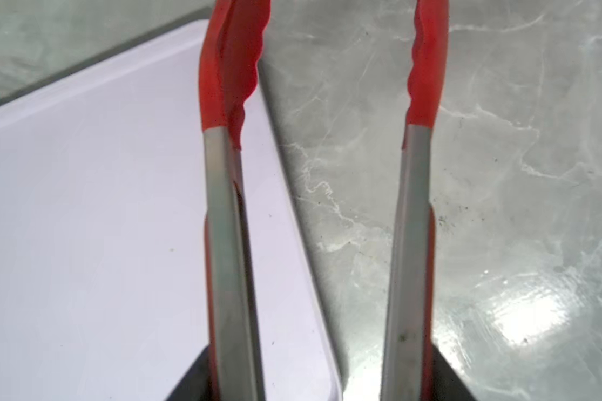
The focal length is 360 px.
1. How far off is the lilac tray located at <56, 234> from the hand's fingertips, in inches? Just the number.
10.9
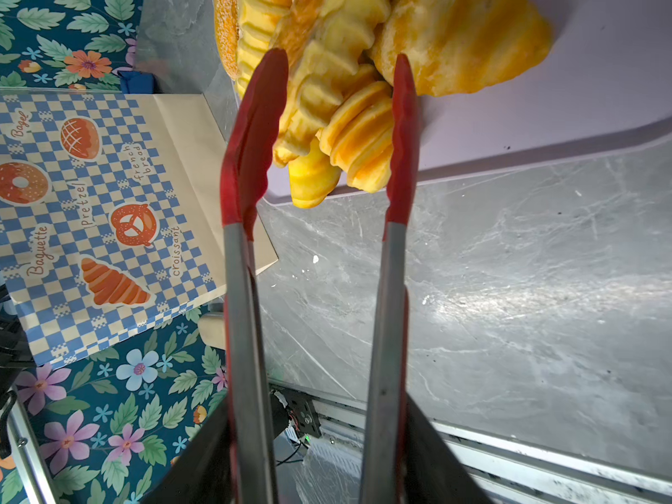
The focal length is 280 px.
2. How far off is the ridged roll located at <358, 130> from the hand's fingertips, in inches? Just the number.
6.6
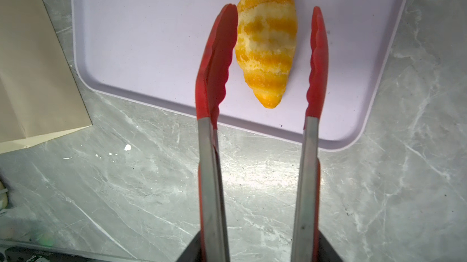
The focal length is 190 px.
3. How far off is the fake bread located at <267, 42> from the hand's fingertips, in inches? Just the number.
5.9
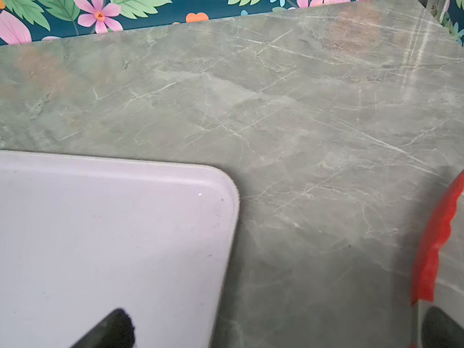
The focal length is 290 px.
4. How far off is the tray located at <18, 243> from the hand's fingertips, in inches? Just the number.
7.8
